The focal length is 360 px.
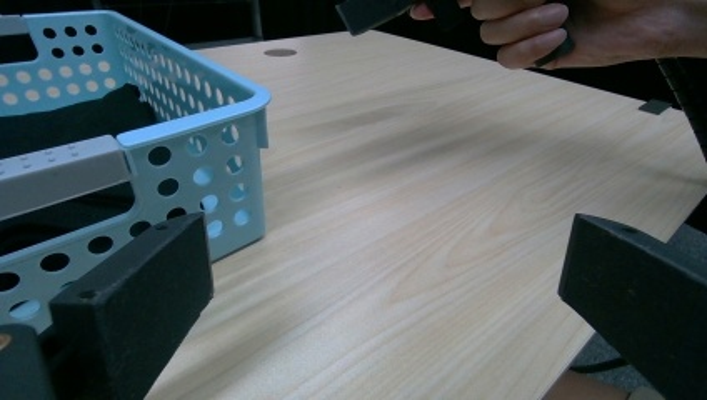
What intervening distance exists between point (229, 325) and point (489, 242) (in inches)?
5.79

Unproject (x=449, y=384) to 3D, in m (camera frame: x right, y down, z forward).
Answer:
(0.038, 0.073, 0.142)

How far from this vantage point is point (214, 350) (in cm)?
15.1

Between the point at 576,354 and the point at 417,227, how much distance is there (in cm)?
10.1

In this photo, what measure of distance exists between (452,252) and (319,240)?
7.6 centimetres

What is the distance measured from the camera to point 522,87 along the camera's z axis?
446 mm

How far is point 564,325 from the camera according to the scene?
0.165m

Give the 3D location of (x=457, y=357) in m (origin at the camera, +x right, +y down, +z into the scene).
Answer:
(0.044, 0.066, 0.151)

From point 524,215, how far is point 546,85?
11.75 inches

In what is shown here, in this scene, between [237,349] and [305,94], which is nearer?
[237,349]

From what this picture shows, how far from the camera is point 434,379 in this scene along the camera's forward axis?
0.144 m

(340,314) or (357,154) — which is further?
(357,154)

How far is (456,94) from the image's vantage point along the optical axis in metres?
0.420

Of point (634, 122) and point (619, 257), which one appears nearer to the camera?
point (619, 257)

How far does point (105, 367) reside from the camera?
0.192ft

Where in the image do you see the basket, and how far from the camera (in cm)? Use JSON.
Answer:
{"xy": [192, 142], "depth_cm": 15.5}

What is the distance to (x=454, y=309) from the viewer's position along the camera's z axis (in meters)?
0.172

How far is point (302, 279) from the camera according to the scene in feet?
0.606
